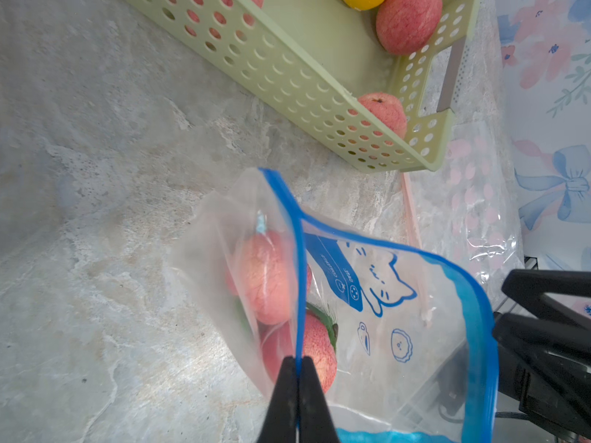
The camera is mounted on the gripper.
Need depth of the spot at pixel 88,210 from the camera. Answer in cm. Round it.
17
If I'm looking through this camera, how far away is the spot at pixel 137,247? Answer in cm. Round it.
18
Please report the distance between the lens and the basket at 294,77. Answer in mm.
180
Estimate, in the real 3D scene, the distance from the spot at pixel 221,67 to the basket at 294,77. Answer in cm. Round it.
7
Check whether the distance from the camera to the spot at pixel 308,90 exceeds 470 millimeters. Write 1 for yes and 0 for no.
0
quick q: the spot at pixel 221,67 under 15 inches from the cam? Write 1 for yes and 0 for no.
1
